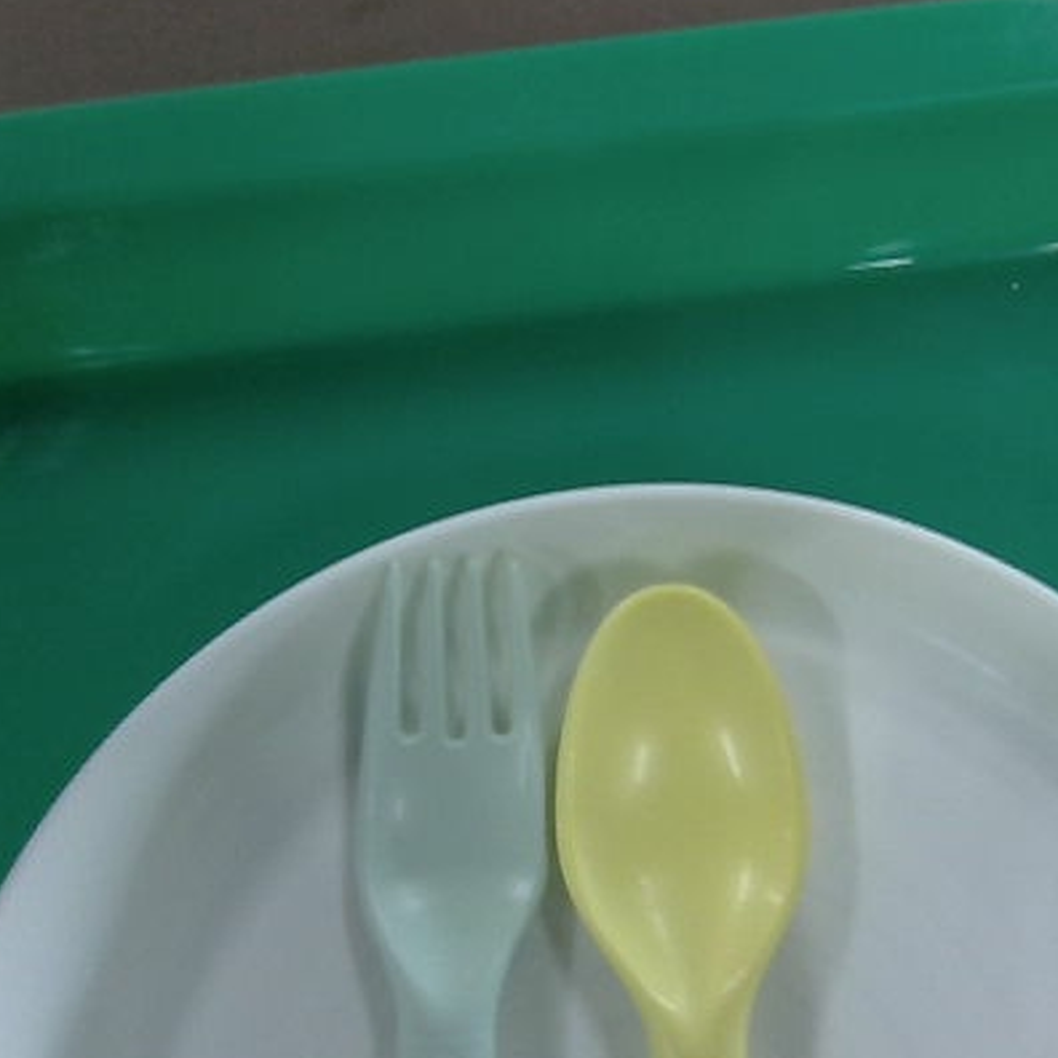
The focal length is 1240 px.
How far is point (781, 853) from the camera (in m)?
0.16
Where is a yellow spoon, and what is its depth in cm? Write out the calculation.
Location: (679, 778)
Endpoints: (583, 916), (789, 916)
Apparent size = 789 - 583 = 206 px
Physical size: about 2.6 cm
Distance from the camera = focal length * physical size / apparent size = 1240 * 2.6 / 206 = 15.7 cm
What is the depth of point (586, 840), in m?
0.16
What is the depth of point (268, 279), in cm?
16.6
